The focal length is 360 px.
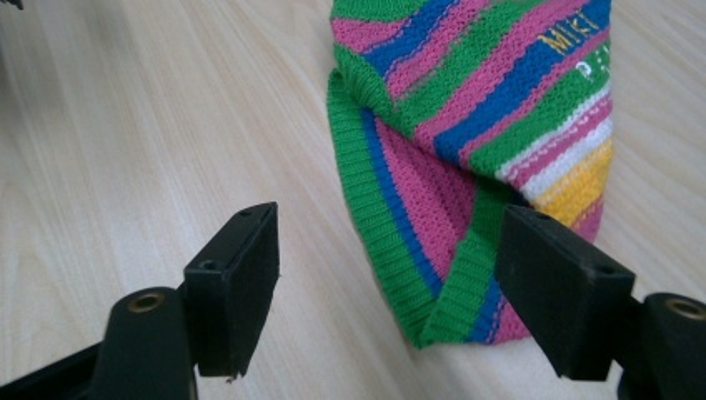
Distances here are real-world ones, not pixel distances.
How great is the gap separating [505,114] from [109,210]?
0.192m

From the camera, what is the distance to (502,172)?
13.9cm

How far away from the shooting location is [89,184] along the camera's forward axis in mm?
182

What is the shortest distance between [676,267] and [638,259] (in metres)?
0.015

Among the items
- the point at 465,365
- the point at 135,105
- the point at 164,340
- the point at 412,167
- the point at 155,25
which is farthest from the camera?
the point at 155,25

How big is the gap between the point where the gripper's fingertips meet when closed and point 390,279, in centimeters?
4.9

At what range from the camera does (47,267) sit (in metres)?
0.166

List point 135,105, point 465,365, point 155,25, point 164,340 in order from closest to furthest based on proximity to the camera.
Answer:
1. point 164,340
2. point 465,365
3. point 135,105
4. point 155,25

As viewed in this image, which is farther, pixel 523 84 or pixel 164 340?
pixel 523 84

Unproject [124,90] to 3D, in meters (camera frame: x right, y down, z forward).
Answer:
(-0.130, -0.062, 0.204)

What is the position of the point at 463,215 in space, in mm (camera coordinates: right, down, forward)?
(50, 7, 163)

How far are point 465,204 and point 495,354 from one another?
2.49 inches

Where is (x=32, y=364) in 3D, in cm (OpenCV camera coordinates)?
(-13.4, 6.9, 15.1)

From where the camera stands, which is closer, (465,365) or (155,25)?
(465,365)

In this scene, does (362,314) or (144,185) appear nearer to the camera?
(362,314)

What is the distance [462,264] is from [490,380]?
4.5 centimetres

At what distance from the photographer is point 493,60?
17.0 centimetres

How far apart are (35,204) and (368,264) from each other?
0.169 meters

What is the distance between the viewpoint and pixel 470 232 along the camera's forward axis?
0.153m

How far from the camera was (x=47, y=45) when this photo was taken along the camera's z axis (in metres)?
0.220

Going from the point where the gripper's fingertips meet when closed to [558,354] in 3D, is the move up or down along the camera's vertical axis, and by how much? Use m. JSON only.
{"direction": "down", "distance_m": 0.024}

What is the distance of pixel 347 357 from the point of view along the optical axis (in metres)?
0.145

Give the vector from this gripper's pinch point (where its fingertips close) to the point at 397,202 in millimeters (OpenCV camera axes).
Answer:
(12, -5, 54)

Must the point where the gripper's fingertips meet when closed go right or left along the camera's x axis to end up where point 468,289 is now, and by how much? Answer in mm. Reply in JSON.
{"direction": "right", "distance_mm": 37}

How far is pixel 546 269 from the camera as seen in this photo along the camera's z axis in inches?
3.00

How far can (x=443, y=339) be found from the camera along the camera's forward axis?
0.137m
